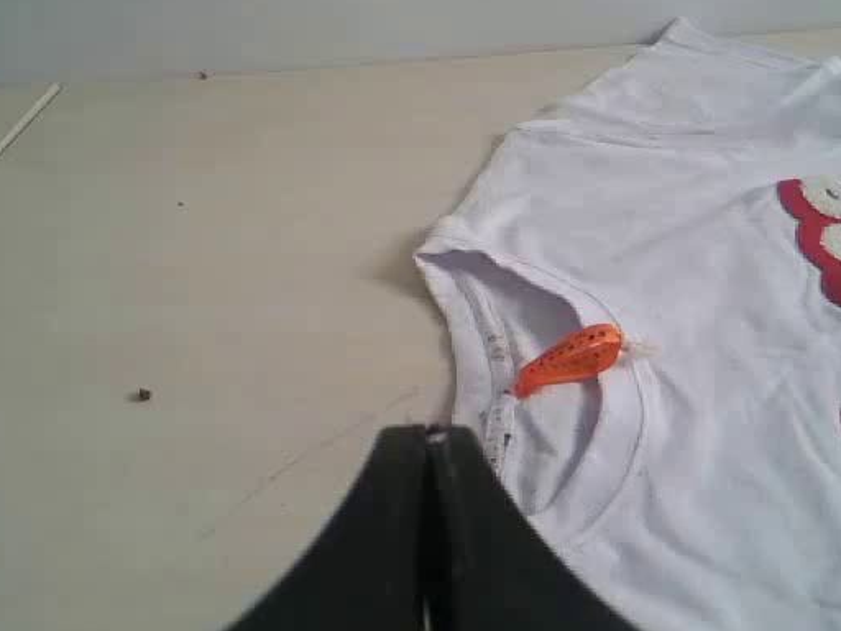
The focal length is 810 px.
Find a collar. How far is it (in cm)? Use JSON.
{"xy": [483, 339], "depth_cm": 38.5}
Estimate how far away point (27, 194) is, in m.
0.543
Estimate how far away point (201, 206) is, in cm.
51.1
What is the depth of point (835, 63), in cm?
58.1
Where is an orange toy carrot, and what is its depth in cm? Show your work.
Position in the image: (570, 357)
Opposite edges: (513, 386), (624, 337)
Size in pixels = √((624 − 513)² + (386 − 337)²) = 121 px
Physical size ≈ 5.2 cm
Depth = focal length × physical size ÷ size in pixels = 810 × 5.2 ÷ 121 = 34.8 cm
